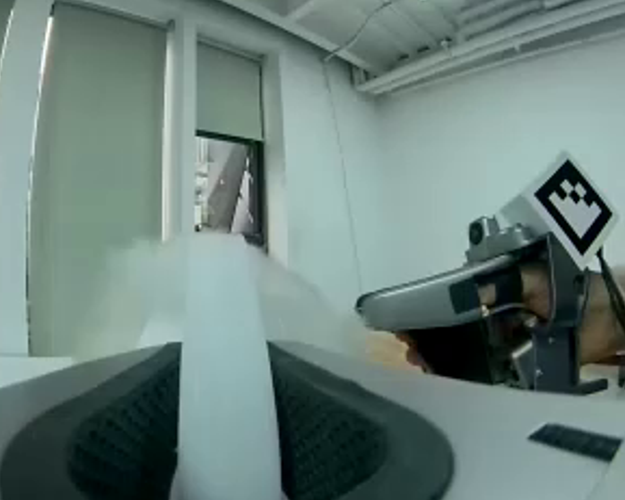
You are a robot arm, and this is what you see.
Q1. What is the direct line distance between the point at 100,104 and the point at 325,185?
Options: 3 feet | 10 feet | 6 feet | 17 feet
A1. 6 feet

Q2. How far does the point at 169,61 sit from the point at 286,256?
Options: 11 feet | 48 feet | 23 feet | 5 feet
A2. 5 feet

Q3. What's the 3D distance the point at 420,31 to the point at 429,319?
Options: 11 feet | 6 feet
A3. 11 feet

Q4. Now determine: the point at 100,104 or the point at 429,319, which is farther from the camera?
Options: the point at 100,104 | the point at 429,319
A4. the point at 100,104

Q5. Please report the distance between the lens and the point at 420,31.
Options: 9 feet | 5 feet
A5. 9 feet

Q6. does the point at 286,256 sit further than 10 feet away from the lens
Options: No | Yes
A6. No

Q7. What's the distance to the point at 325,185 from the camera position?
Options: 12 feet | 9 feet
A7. 9 feet

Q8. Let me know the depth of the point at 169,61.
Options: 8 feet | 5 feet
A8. 5 feet

